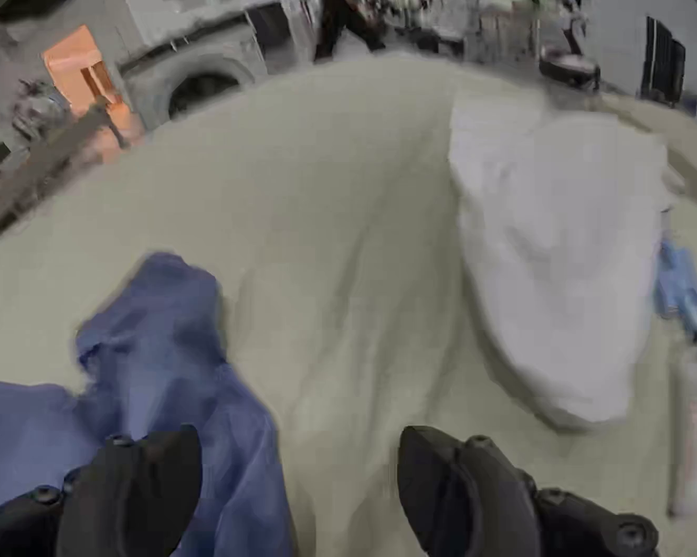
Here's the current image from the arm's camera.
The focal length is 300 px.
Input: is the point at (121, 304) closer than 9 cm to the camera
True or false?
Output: False
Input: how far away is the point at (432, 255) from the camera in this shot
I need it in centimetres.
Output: 20.6 cm
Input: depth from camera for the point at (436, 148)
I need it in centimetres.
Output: 30.3 cm
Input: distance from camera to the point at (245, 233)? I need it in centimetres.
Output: 25.4 cm
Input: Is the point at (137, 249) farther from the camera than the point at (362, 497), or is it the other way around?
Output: The point at (137, 249)
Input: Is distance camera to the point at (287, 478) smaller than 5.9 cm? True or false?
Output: False
